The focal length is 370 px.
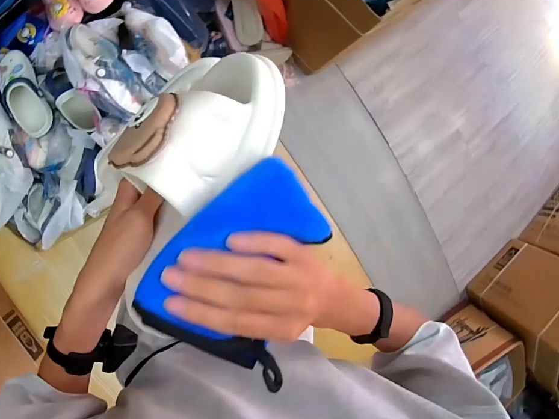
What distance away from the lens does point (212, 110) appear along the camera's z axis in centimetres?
25.7

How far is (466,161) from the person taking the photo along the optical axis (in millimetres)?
1837

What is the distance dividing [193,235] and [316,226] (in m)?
0.096

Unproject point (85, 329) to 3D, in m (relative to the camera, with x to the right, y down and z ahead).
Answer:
(-0.190, 0.127, 0.323)

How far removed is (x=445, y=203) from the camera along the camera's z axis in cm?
183.4

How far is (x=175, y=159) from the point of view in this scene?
0.250 m

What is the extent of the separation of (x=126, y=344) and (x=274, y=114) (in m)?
0.301

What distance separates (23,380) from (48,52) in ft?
2.223

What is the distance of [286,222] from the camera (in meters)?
0.265

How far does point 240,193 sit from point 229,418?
19.2 cm

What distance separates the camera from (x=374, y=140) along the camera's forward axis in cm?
170.3

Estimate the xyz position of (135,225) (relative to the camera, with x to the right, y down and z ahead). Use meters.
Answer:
(-0.122, 0.014, 0.298)

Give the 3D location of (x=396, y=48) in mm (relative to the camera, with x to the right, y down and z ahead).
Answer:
(597, -741, 1592)

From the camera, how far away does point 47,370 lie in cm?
33.7

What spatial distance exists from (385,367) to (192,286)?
1.013ft

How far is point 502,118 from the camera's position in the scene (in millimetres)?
1891

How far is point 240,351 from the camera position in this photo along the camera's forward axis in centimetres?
26.7
